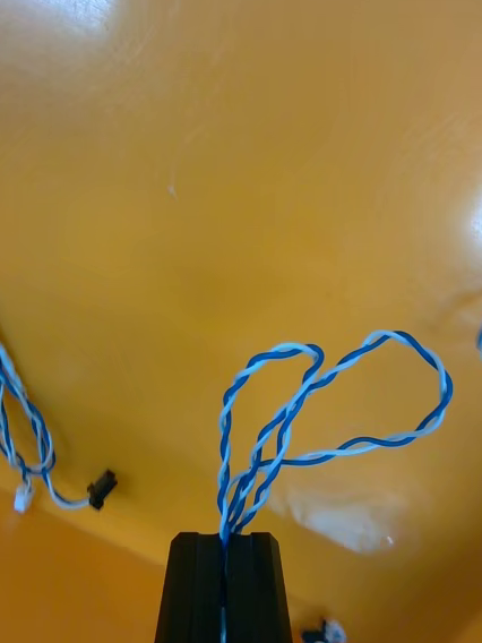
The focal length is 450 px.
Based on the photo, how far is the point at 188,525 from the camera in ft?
0.51

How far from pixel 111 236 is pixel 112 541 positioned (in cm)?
11.2

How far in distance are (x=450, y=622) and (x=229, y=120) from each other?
188mm

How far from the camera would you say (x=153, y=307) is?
132mm

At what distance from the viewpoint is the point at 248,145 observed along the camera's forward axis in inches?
4.60

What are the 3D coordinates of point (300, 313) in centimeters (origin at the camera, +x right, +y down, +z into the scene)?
(1.7, -0.2, 13.0)

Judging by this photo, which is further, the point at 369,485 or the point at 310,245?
the point at 369,485

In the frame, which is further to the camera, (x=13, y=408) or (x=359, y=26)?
(x=13, y=408)

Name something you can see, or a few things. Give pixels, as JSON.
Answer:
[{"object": "neighbour cable", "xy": [10, 409]}]

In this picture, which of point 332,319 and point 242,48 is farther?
point 332,319

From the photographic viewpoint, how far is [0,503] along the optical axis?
0.506 ft

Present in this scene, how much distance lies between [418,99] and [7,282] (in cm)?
12.3

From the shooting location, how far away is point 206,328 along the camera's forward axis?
133mm

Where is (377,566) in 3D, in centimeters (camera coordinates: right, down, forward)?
(4.9, 8.7, 15.8)

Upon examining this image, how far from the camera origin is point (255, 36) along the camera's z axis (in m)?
0.11

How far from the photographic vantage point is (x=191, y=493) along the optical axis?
5.98 inches

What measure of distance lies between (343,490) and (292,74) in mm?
125

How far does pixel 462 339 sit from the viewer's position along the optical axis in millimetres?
130
